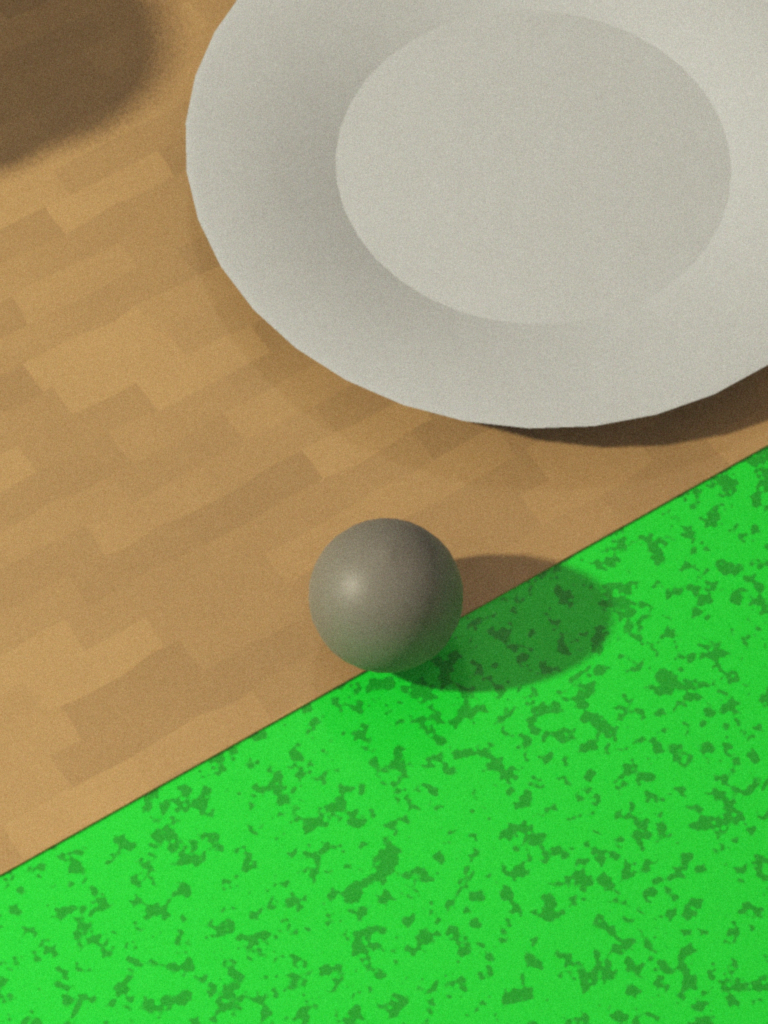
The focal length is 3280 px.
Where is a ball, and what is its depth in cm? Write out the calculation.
Position in the image: (385, 595)
Edge pixels: (386, 518), (386, 672)
Apparent size = 672 - 518 = 154 px
True size ≈ 4.2 cm
Depth = focal length · true size / apparent size = 3280 · 4.2 / 154 = 89.5 cm
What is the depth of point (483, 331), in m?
0.970
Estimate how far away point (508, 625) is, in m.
0.926
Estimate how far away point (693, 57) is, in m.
1.027
